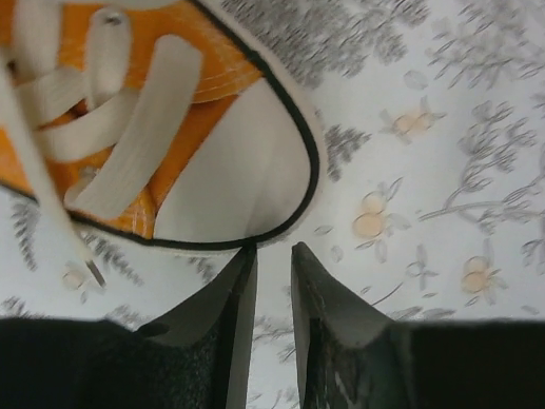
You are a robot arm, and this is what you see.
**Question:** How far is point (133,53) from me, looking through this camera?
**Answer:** 135 millimetres

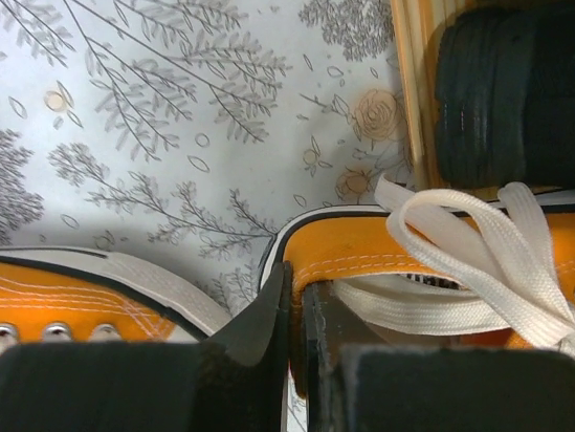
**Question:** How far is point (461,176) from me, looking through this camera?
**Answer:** 199 millimetres

